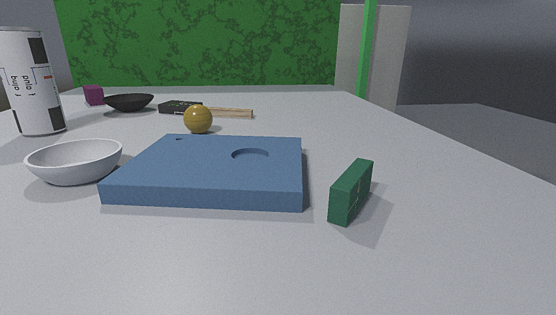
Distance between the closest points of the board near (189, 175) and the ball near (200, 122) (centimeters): 4.4 cm
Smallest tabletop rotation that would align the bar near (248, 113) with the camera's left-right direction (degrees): 11 degrees
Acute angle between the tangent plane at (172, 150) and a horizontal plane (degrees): 0 degrees
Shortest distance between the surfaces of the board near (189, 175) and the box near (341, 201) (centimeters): 2.1 cm
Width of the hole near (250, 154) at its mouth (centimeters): 3.7 cm
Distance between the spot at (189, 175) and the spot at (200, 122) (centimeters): 16.3 cm
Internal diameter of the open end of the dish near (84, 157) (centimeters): 7.2 cm
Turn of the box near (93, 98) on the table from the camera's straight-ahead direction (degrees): 39 degrees
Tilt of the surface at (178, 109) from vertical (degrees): 1 degree
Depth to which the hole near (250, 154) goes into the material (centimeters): 0.6 cm
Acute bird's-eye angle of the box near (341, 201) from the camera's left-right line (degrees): 59 degrees
